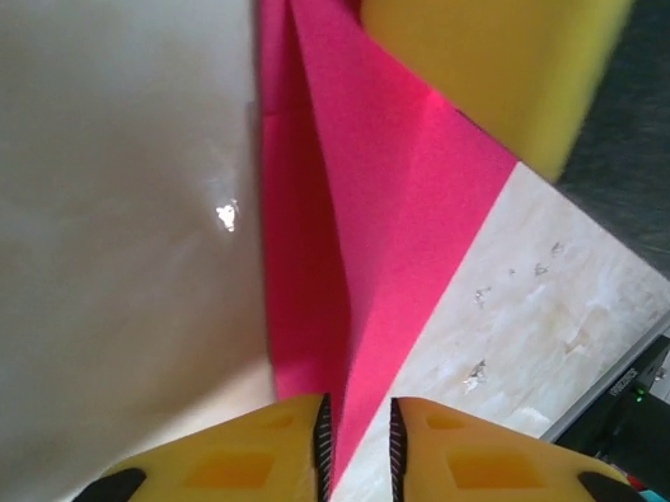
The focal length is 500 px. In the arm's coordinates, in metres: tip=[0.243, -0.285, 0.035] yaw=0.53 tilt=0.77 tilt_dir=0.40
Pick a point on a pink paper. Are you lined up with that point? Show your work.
Pink paper: at (382, 184)
Going straight down, the gripper lands at: (297, 363)
Error right in the picture ≈ 0.022 m
Error up in the picture ≈ 0.034 m
Picture right, in the arm's axes = (cos(yaw), sin(yaw)) = (cos(0.53), sin(0.53)) = (0.863, 0.506)
Picture up, in the arm's axes = (-sin(yaw), cos(yaw)) = (-0.506, 0.863)
Move = error right * picture right + error up * picture up = 0.022 * (0.863, 0.506) + 0.034 * (-0.506, 0.863) = (0.002, 0.040) m
Goal = tip + move = (0.243, -0.285) + (0.002, 0.040) = (0.245, -0.245) m
Distance to move = sqrt(0.002^2 + 0.040^2) = 0.040 m
Lined up (within 0.02 m)? 0.040 >= 0.02, so no
